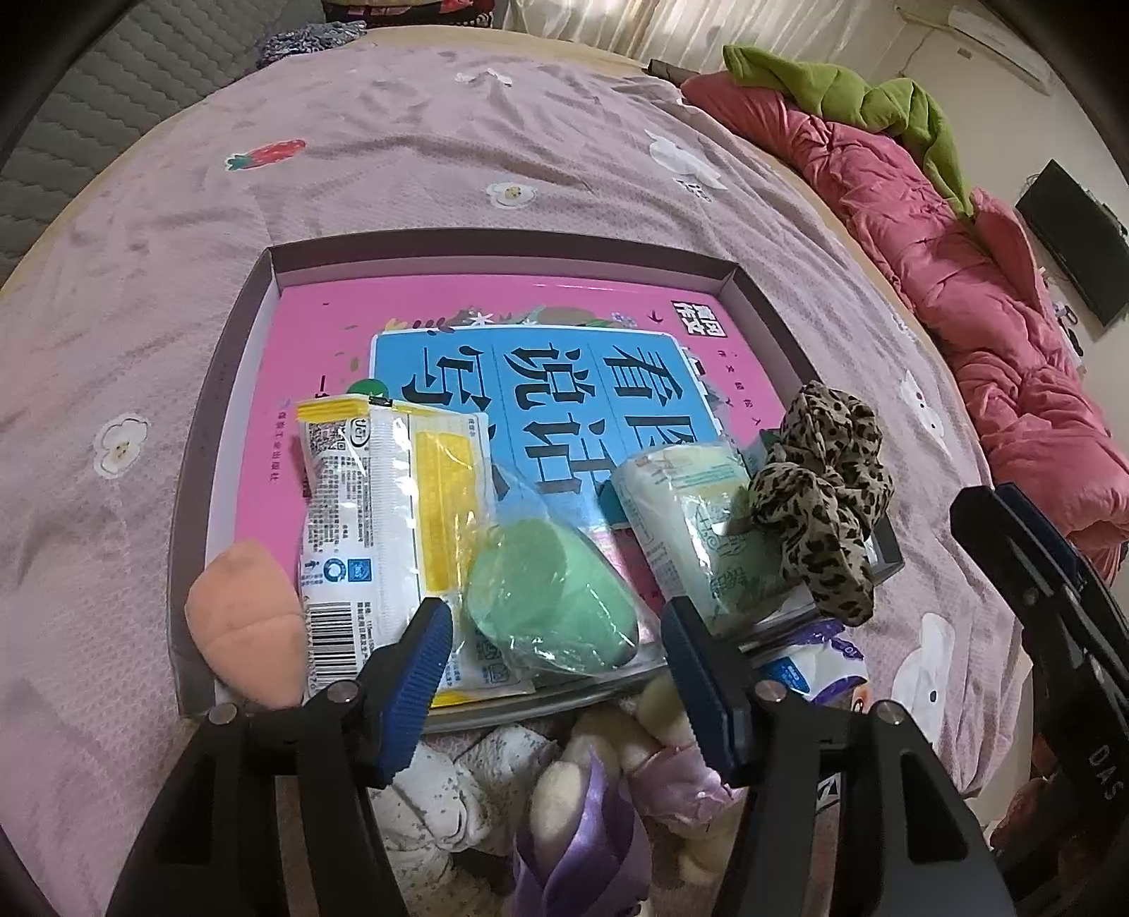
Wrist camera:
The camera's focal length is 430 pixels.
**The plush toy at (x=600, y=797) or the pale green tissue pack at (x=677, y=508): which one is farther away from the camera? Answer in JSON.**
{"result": "pale green tissue pack"}

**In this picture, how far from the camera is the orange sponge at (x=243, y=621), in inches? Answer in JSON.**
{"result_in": 3.6}

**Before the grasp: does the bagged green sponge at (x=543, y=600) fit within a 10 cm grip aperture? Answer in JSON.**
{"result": true}

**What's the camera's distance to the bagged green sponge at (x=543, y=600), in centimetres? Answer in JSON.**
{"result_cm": 11.4}

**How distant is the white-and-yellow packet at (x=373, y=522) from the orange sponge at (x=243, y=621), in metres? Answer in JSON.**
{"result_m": 0.056}

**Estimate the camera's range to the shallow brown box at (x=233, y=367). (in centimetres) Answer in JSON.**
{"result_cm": 14.6}

